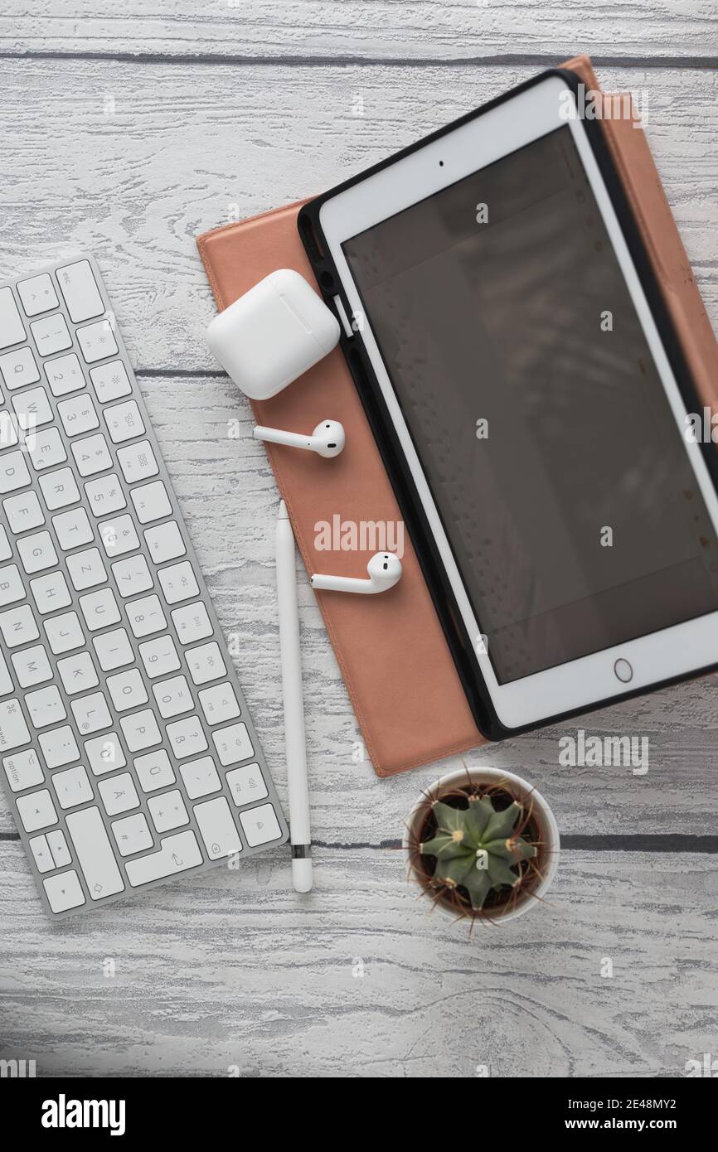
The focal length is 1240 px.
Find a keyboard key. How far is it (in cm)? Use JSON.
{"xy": [94, 853], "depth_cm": 55.9}
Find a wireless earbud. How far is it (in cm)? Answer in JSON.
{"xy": [375, 583], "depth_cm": 55.5}
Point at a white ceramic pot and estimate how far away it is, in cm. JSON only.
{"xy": [519, 793], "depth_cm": 52.4}
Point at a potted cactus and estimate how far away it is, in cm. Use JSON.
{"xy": [482, 844], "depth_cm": 49.5}
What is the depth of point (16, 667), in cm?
56.2
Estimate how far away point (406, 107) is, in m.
0.566
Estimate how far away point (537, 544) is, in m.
0.513
